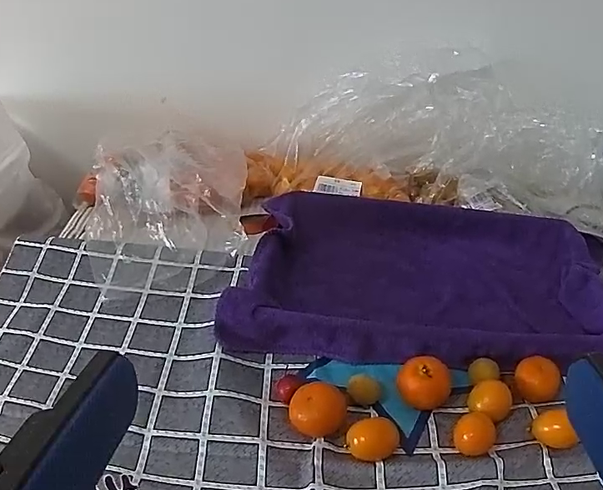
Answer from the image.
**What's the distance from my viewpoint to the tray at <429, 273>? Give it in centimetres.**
around 51.0 centimetres

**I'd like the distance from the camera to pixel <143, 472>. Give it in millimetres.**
around 322 millimetres

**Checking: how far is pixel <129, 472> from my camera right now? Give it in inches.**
around 12.5 inches

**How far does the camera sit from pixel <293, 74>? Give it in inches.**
around 25.4 inches

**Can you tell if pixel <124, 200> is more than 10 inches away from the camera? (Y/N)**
Y

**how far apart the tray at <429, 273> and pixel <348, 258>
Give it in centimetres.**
around 8.5 centimetres

